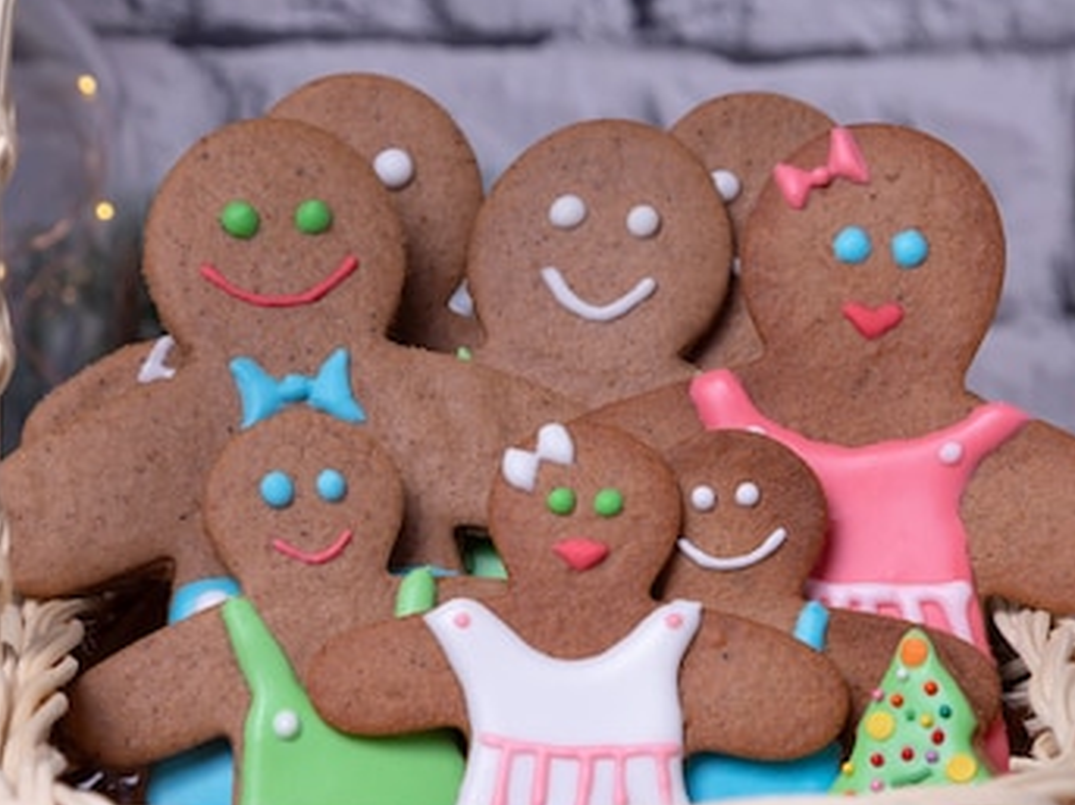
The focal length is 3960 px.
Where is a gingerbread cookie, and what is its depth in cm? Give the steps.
Pixel: (277, 308)
Edges: (14, 571), (402, 245)
Span in pixels = sqrt((402 - 14)^2 + (571 - 245)^2) = 507 px
Physical span ≈ 9.1 cm
Distance = focal length * physical span / span in pixels = 3960 * 9.1 / 507 = 71.1 cm
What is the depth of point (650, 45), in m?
0.993
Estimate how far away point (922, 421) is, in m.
0.720
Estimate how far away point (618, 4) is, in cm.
99.1
